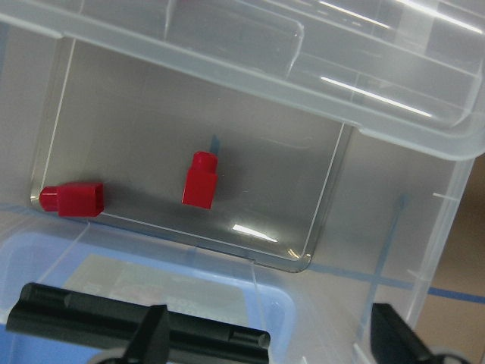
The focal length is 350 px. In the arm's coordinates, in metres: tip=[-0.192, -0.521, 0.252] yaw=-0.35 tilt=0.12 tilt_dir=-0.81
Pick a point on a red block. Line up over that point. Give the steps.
Red block: pixel (74, 200)
Where the gripper would land: (232, 200)
Offset right in the image ≈ -0.159 m
Offset up in the image ≈ 0.012 m
Image right, in the arm's axes = (cos(yaw), sin(yaw)) = (cos(-0.35), sin(-0.35)) = (0.939, -0.343)
Image up, in the arm's axes = (-sin(yaw), cos(yaw)) = (0.343, 0.939)
Move = offset right · image right + offset up · image up = -0.159 · (0.939, -0.343) + 0.012 · (0.343, 0.939) = (-0.145, 0.066) m
New position = tip + move = (-0.192, -0.521) + (-0.145, 0.066) = (-0.337, -0.455) m
Distance to move = √((-0.145)² + 0.066²) = 0.159 m
Already lined up (within 0.02 m)? 0.159 ≥ 0.02, so no
